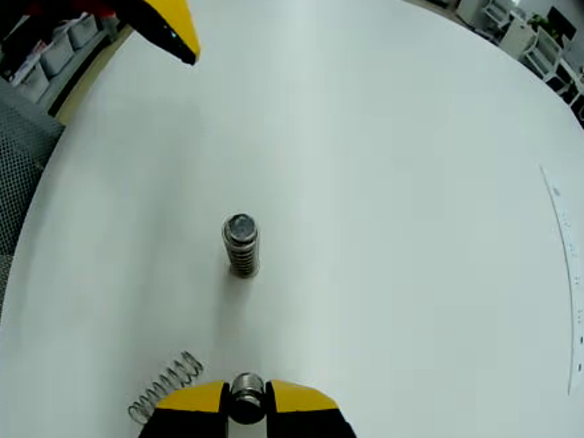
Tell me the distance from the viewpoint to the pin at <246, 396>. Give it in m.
0.085
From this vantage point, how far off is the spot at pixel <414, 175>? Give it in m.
0.213
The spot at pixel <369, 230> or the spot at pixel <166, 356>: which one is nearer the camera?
spot at pixel <166, 356>
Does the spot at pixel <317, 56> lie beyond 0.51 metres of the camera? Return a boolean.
false
